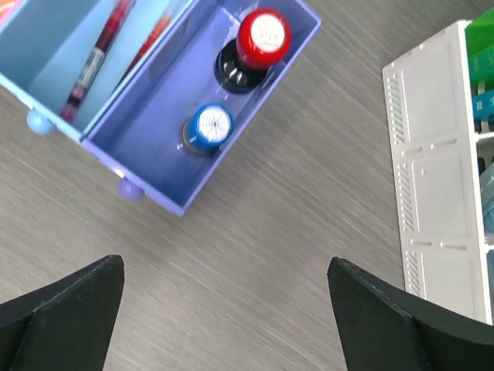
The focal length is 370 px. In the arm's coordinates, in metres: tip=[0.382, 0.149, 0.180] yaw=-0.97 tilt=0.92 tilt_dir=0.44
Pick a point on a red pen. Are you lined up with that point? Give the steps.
Red pen: at (82, 85)
Going straight down, the gripper lands at: (187, 246)
Error right in the image ~ -0.083 m
Error up in the image ~ 0.123 m
Image right, in the arm's axes = (cos(yaw), sin(yaw)) = (cos(-0.97), sin(-0.97)) = (0.565, -0.825)
Image up, in the arm's axes = (-sin(yaw), cos(yaw)) = (0.825, 0.565)
Move = error right * image right + error up * image up = -0.083 * (0.565, -0.825) + 0.123 * (0.825, 0.565) = (0.055, 0.138) m
Target = tip + move = (0.382, 0.149) + (0.055, 0.138) = (0.437, 0.287) m
Distance to move = sqrt(0.055**2 + 0.138**2) = 0.149 m
Lined up (within 0.02 m)? 0.149 >= 0.02, so no
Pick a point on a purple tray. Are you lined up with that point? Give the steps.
Purple tray: at (134, 139)
Going straight down, the gripper lands at: (187, 246)
Error right in the image ~ -0.045 m
Error up in the image ~ 0.087 m
Image right, in the arm's axes = (cos(yaw), sin(yaw)) = (cos(-0.97), sin(-0.97)) = (0.565, -0.825)
Image up, in the arm's axes = (-sin(yaw), cos(yaw)) = (0.825, 0.565)
Move = error right * image right + error up * image up = -0.045 * (0.565, -0.825) + 0.087 * (0.825, 0.565) = (0.046, 0.086) m
Target = tip + move = (0.382, 0.149) + (0.046, 0.086) = (0.428, 0.235) m
Distance to move = sqrt(0.046**2 + 0.086**2) = 0.098 m
Lined up (within 0.02 m)? 0.098 >= 0.02, so no
